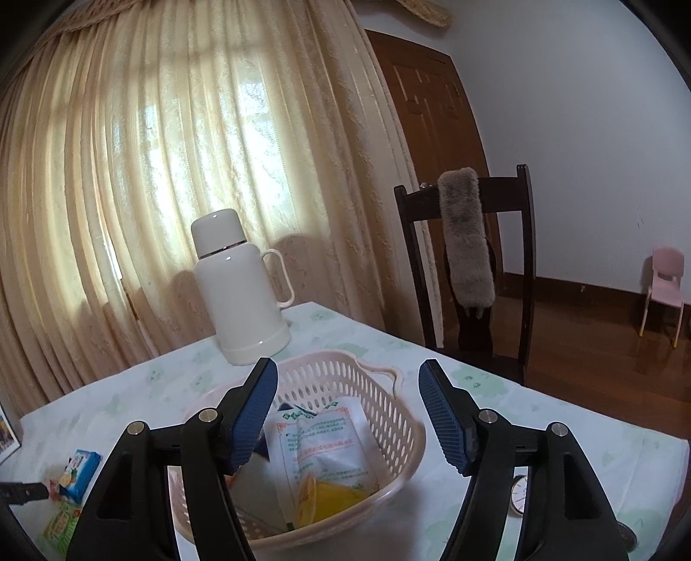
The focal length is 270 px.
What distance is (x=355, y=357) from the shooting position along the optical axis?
0.675ft

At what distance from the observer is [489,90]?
1401mm

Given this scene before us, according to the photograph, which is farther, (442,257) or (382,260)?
(442,257)

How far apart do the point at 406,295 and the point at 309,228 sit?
1.788 feet

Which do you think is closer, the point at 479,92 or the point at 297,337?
the point at 297,337

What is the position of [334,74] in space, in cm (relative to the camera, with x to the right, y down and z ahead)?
(-5.8, -102.8, 94.7)

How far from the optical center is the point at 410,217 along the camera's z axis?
2.468 feet

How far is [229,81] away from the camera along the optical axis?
714 mm

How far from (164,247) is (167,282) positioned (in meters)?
0.13

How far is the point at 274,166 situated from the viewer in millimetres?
931

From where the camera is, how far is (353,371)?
20.9cm

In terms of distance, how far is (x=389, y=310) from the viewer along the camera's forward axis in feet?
4.35

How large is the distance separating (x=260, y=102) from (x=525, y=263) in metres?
1.08

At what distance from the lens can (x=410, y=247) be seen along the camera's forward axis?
30.75 inches

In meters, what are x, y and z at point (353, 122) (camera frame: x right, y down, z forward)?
(0.028, -0.759, 1.019)

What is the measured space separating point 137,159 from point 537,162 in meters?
2.32

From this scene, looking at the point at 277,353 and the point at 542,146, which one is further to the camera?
the point at 542,146
